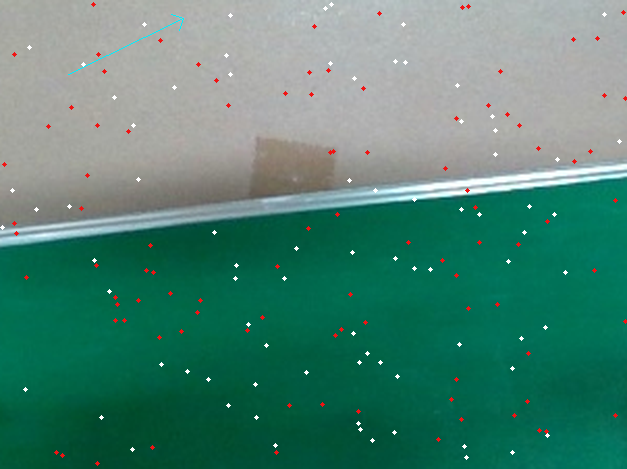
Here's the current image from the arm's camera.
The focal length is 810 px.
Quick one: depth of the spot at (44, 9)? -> approximately 28.3cm
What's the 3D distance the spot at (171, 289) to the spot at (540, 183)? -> approximately 10.8cm
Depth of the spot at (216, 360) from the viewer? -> approximately 23.3cm
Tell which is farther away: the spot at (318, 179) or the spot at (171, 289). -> the spot at (318, 179)
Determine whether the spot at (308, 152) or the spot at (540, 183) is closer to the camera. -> the spot at (540, 183)
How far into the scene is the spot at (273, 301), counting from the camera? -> approximately 22.9cm
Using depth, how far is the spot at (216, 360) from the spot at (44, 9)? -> approximately 14.1cm
